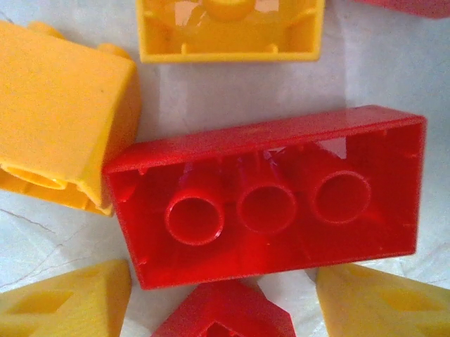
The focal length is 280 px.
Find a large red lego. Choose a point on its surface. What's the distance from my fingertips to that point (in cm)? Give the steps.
Where the fingertips would meet: at (223, 273), depth ≈ 9.3 cm
Large red lego: at (267, 203), depth ≈ 6.1 cm
Forward = object depth − fingertip depth = 6.1 − 9.3 = -3.2 cm
Right of the fingertips ≈ 1.0 cm
Down from the fingertips ≈ -2.8 cm
Distance = √(forward² + right² + down²) = √((-3.2)² + 1.0² + (-2.8)²) = 4.4 cm
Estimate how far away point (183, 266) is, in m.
0.066
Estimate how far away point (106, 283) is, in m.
0.075
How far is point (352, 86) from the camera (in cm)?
7.0
